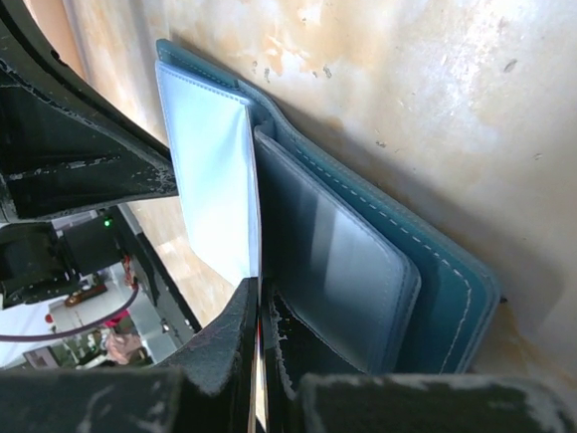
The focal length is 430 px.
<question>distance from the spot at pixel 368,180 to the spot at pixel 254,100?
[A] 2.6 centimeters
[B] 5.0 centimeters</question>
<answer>B</answer>
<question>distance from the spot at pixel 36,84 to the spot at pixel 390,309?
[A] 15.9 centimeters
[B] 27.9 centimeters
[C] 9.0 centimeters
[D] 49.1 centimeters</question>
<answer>A</answer>
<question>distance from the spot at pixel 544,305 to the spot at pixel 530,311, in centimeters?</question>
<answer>0.3 centimeters</answer>
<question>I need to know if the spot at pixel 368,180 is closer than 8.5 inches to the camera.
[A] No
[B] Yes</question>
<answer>B</answer>
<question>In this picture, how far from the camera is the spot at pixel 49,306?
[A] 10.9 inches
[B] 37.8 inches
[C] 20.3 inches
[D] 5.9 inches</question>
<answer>B</answer>
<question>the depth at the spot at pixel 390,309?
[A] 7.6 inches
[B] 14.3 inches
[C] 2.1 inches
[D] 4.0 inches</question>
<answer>D</answer>
